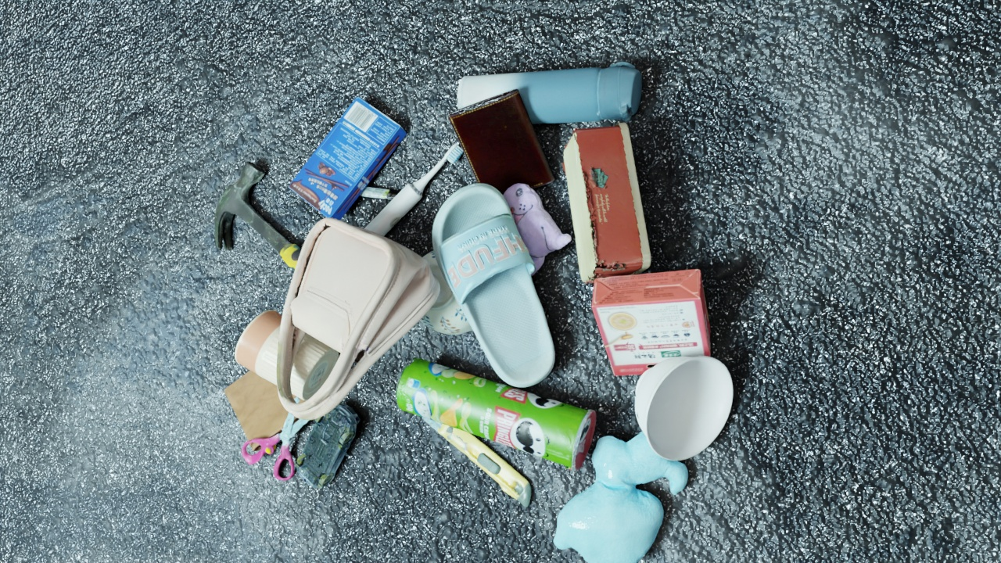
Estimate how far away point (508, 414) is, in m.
0.816
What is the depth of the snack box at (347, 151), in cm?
97.1
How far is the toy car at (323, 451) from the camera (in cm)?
94.6
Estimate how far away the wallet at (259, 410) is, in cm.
99.5
